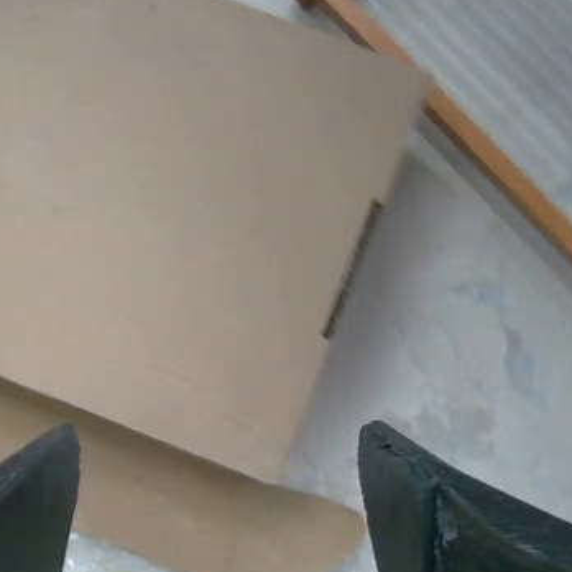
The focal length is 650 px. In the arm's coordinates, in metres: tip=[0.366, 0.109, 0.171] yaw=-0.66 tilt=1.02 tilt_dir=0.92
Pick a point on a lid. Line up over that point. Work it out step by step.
Lid: at (63, 212)
Where the gripper would land: (222, 444)
Offset right in the image ~ -0.063 m
Offset up in the image ~ 0.091 m
Image right, in the arm's axes = (cos(yaw), sin(yaw)) = (cos(-0.66), sin(-0.66)) = (0.790, -0.613)
Image up, in the arm's axes = (-sin(yaw), cos(yaw)) = (0.613, 0.790)
Move = offset right * image right + offset up * image up = -0.063 * (0.790, -0.613) + 0.091 * (0.613, 0.790) = (0.006, 0.111) m
New position = tip + move = (0.366, 0.109) + (0.006, 0.111) = (0.372, 0.220) m
Distance to move = sqrt(0.006**2 + 0.111**2) = 0.111 m
Lined up before the move (within 0.02 m)? 0.111 >= 0.02, so no
